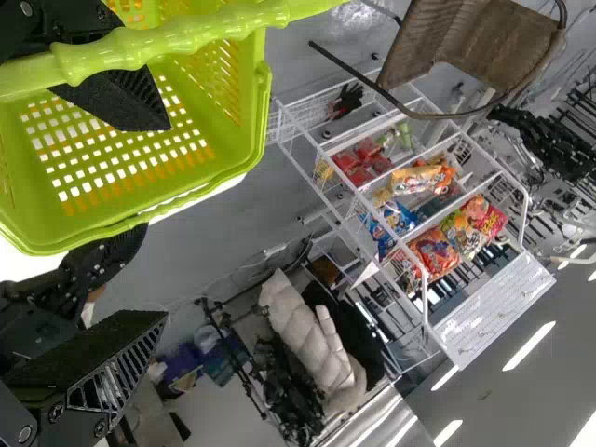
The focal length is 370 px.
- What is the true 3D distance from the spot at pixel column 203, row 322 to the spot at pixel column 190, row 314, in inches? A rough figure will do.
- About 15 inches apart.
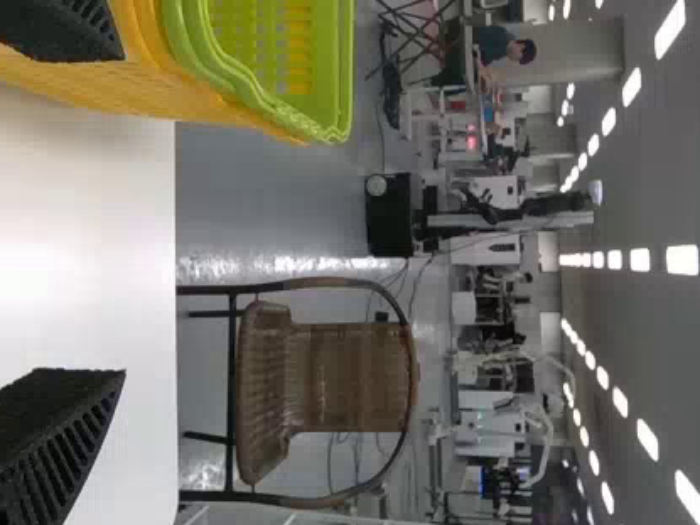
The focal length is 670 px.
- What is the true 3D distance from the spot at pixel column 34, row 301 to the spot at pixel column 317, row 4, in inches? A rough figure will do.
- About 12 inches apart.
